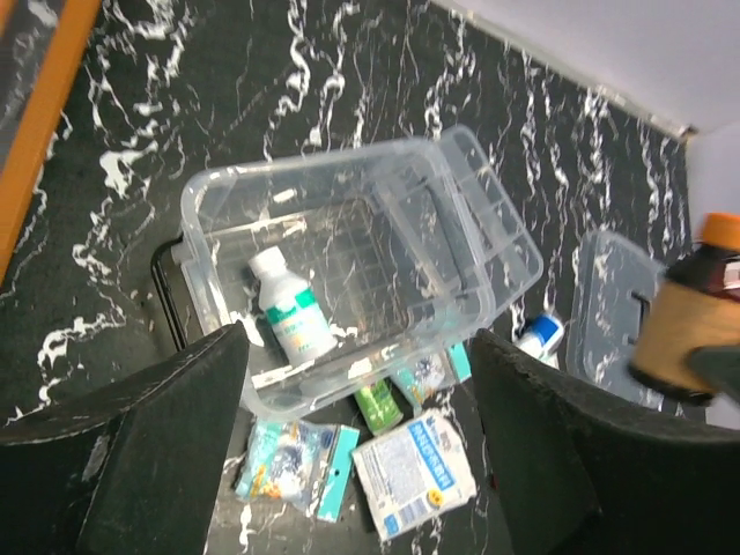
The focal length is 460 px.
20 millimeters: is the bottle at pixel 291,309 wider than that?
A) No
B) Yes

B) Yes

Compute the depth of the lid at pixel 271,259 in camera coordinates.
A) 379 millimeters
B) 188 millimeters

A) 379 millimeters

Where along the depth axis is the bottle at pixel 291,309, counting from the camera?
A) 372 millimeters
B) 592 millimeters

A) 372 millimeters

The bottle at pixel 291,309, length end to end?
A) 193 millimeters
B) 99 millimeters

B) 99 millimeters

